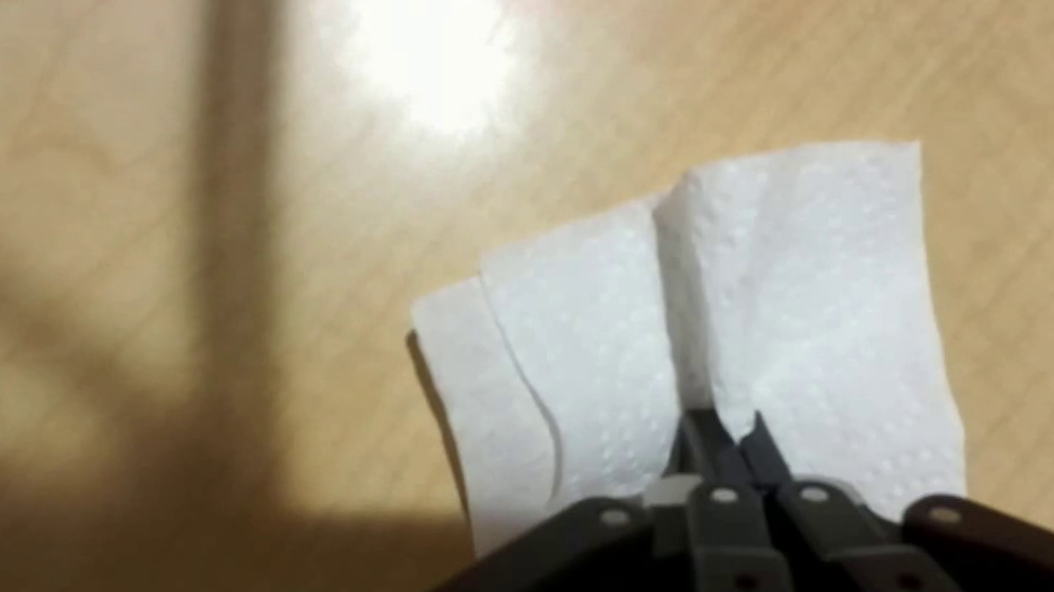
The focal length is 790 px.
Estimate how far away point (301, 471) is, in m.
0.157
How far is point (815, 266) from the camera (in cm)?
16.5
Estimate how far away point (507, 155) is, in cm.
16.2
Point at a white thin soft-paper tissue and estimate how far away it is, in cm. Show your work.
Location: (733, 295)
Endpoints: (440, 395), (934, 318)
Apparent size = √((934 - 440)² + (395 - 318)²) = 500 px
Actual size ≈ 10.7 cm
Distance from the camera = focal length × actual size / apparent size = 790 × 10.7 / 500 = 16.9 cm
